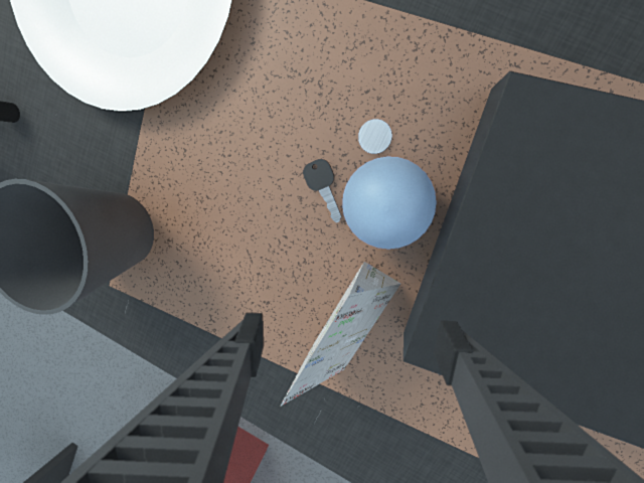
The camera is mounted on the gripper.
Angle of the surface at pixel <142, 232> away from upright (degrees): 10
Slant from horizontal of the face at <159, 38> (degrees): 1
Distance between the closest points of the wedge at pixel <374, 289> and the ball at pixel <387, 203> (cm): 2.0
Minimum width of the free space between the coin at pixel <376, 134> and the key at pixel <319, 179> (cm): 2.5
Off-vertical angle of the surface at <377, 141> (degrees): 90
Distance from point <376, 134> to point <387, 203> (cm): 7.0
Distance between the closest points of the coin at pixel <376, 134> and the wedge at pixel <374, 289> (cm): 7.7
